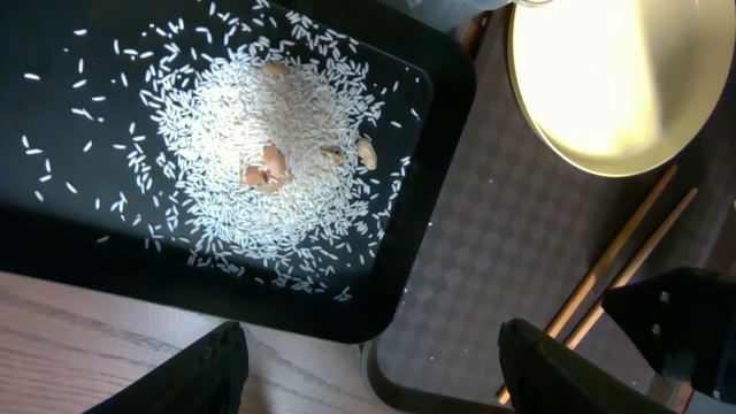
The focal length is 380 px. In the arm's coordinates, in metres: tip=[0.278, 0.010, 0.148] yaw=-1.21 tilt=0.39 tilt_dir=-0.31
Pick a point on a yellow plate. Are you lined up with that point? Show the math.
Yellow plate: at (619, 62)
Spot straight below the gripper: (309, 223)
Error right in the image ≈ 0.229 m
Error up in the image ≈ 0.116 m
Image right, in the arm's axes = (cos(yaw), sin(yaw)) = (cos(-1.21), sin(-1.21)) = (0.353, -0.936)
Image up, in the arm's axes = (-sin(yaw), cos(yaw)) = (0.936, 0.353)
Move = error right × image right + error up × image up = 0.229 × (0.353, -0.936) + 0.116 × (0.936, 0.353) = (0.189, -0.173) m
Target = tip + move = (0.278, 0.010) + (0.189, -0.173) = (0.467, -0.163) m
Length of the move = √(0.189² + (-0.173)²) = 0.256 m
Lined up (within 0.02 m)? 0.256 ≥ 0.02, so no
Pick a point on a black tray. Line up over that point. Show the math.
Black tray: at (52, 230)
Spot straight below the gripper: (309, 223)
Error right in the image ≈ -0.146 m
Error up in the image ≈ 0.001 m
Image right, in the arm's axes = (cos(yaw), sin(yaw)) = (cos(-1.21), sin(-1.21)) = (0.353, -0.936)
Image up, in the arm's axes = (-sin(yaw), cos(yaw)) = (0.936, 0.353)
Move = error right × image right + error up × image up = -0.146 × (0.353, -0.936) + 0.001 × (0.936, 0.353) = (-0.051, 0.137) m
Target = tip + move = (0.278, 0.010) + (-0.051, 0.137) = (0.227, 0.147) m
Length of the move = √((-0.051)² + 0.137²) = 0.146 m
Lined up already (within 0.02 m)? 0.146 ≥ 0.02, so no
